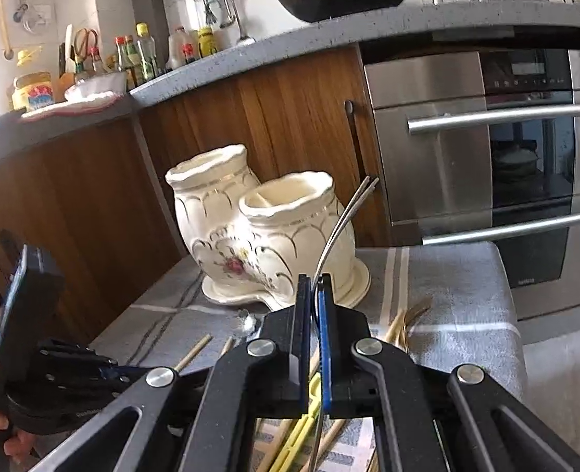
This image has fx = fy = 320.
Question: From the camera, how far is the holder seen at (262,225)? (Unit: cm) Answer in a sentence.
Answer: From where the picture was taken, the holder seen at (262,225) is about 24.2cm away.

Question: Depth reading at the surface at (439,91)? (Unit: cm) Answer in a sentence.
Answer: Measured from the camera, the surface at (439,91) is 44.4cm away.

Question: is the steel oven seen at (522,157) closer than 90cm to the camera
Reply YES or NO.
Answer: YES

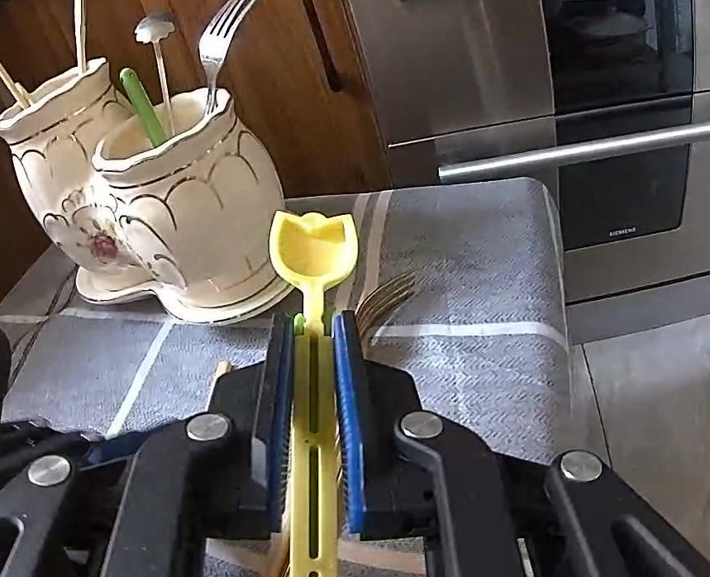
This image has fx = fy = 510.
Question: From the camera, how far is the steel oven seen at (603,61)? (Unit: cm) Answer in a sentence.
Answer: From where the picture was taken, the steel oven seen at (603,61) is about 47.8cm away.

Question: Depth reading at the surface at (390,120)? (Unit: cm) Answer in a sentence.
Answer: Measured from the camera, the surface at (390,120) is 54.9cm away.

Question: is the yellow-green spoon seen at (312,243) closer than 27cm to the camera
Reply YES or NO.
Answer: YES

